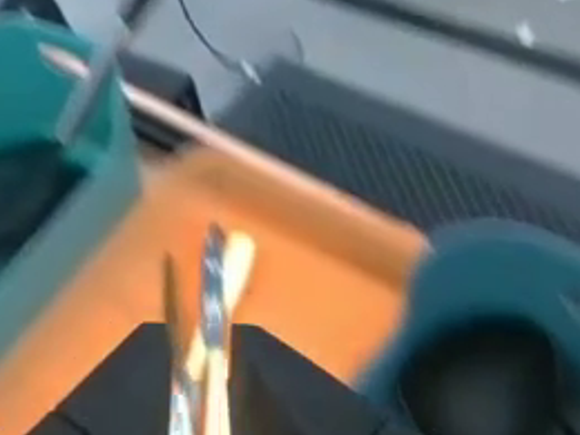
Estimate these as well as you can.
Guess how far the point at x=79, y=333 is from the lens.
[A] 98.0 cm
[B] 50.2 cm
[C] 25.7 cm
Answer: B
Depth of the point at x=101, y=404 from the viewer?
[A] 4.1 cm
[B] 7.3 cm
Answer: B
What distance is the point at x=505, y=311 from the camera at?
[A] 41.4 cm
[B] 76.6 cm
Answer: A
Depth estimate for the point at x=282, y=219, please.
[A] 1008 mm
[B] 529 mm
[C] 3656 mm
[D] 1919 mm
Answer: B
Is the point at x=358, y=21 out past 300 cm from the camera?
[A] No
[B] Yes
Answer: A
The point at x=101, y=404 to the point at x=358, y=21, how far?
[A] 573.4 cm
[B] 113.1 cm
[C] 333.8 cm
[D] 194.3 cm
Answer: D
